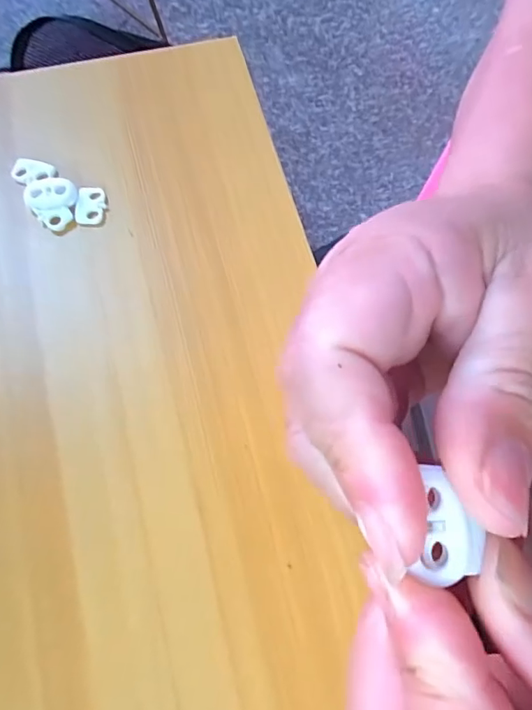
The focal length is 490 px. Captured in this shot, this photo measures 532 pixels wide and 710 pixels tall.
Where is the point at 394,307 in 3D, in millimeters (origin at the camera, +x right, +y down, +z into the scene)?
(25, -9, 97)

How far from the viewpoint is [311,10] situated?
1.06 meters

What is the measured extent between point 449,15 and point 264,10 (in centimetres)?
39.5

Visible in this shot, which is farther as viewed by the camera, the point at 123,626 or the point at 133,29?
the point at 133,29

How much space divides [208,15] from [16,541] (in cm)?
119.8

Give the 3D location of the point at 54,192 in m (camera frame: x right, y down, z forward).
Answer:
(-0.093, -0.072, 0.218)

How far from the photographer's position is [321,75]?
3.238 feet

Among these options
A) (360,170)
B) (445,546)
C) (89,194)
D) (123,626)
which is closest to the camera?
(445,546)

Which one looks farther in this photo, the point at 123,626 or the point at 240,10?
the point at 240,10

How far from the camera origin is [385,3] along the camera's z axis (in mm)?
1064

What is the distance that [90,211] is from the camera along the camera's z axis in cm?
22.1

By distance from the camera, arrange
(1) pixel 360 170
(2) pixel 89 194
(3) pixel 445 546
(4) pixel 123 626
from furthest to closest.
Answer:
(1) pixel 360 170, (2) pixel 89 194, (4) pixel 123 626, (3) pixel 445 546

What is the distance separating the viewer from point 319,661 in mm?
164

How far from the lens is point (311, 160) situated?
91.4cm

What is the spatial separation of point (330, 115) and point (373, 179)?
169mm

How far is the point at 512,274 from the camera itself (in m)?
0.11

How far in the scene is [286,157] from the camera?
91.5 cm

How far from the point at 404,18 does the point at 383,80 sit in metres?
0.19

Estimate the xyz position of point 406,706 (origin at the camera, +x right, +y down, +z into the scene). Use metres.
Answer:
(0.026, 0.064, 0.090)

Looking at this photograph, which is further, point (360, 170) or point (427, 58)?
point (427, 58)

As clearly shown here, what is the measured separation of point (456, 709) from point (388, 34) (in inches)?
47.80

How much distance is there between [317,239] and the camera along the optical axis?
850 millimetres
